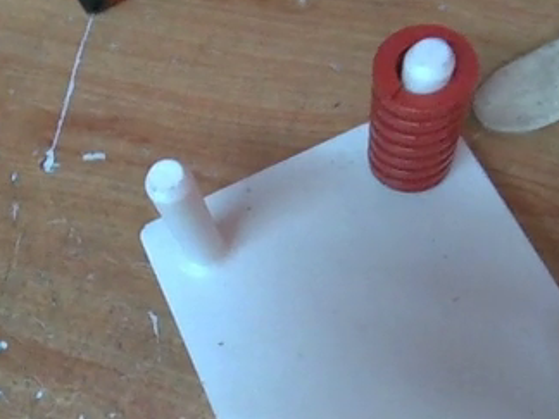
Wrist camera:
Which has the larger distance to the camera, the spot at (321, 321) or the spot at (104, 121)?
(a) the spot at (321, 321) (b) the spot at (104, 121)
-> (b) the spot at (104, 121)
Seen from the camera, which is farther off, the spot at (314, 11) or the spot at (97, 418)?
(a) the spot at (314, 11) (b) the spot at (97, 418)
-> (a) the spot at (314, 11)
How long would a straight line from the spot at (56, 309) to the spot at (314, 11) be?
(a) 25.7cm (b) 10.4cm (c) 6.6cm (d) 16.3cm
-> (d) 16.3cm
